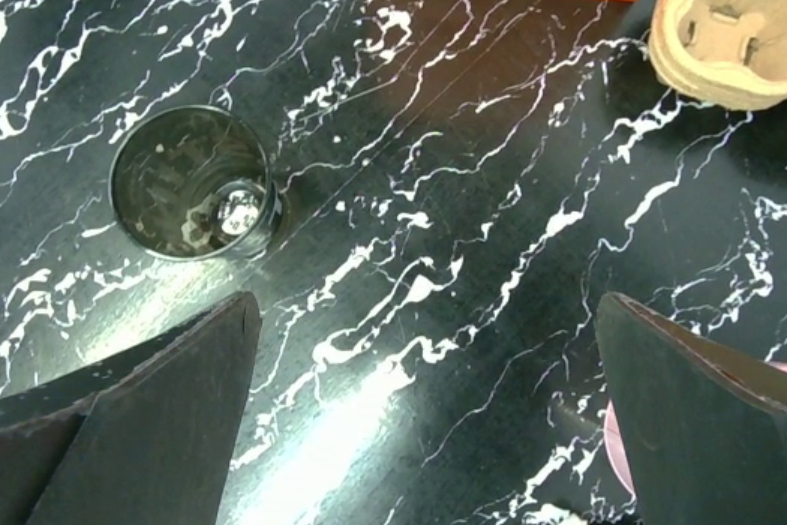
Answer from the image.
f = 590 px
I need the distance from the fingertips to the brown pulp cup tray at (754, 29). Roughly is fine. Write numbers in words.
three hundred eighty-eight millimetres
